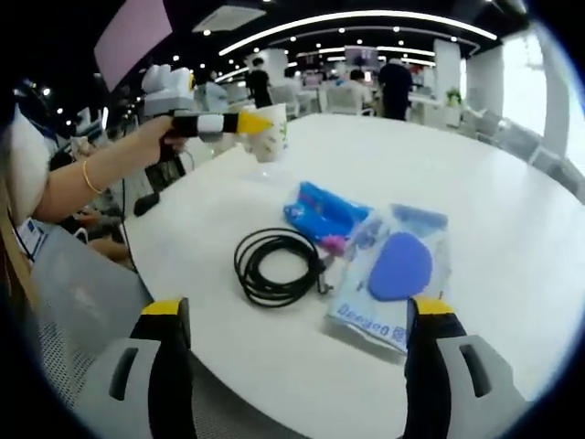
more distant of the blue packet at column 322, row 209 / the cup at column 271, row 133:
blue packet
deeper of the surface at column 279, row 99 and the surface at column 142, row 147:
surface at column 279, row 99
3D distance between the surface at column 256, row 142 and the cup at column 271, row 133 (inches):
1
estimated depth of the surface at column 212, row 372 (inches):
5
